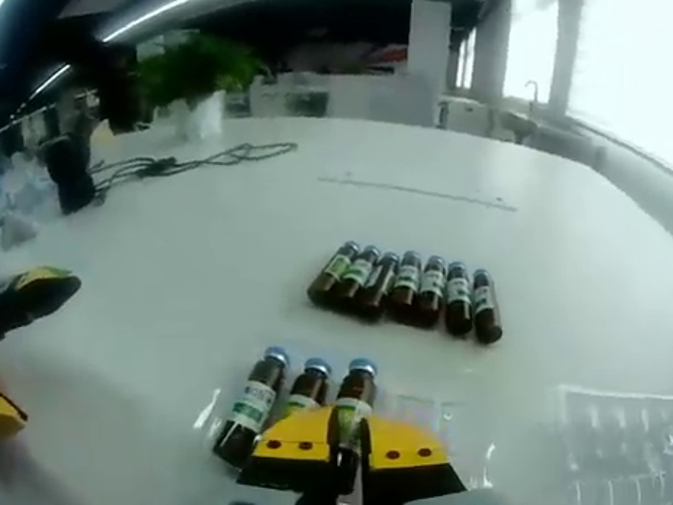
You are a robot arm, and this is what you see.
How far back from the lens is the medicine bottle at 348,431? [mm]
105 millimeters.
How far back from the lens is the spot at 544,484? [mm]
96 millimeters.
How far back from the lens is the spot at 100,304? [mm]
215 millimeters.
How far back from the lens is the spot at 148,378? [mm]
159 millimeters.
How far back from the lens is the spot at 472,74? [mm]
3211 millimeters.
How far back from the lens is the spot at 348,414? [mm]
113 millimeters.
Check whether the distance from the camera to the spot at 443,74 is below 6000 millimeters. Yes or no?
Yes.
